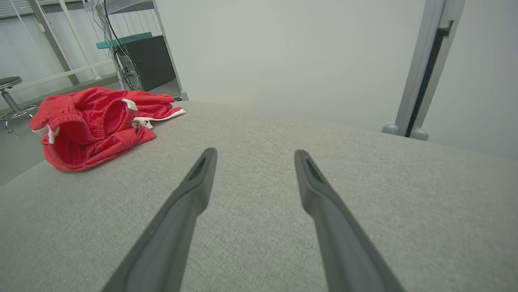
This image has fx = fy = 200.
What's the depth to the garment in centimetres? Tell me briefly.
Maybe 32.9 cm.
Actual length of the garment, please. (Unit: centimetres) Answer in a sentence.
It comes to about 24.3 cm.
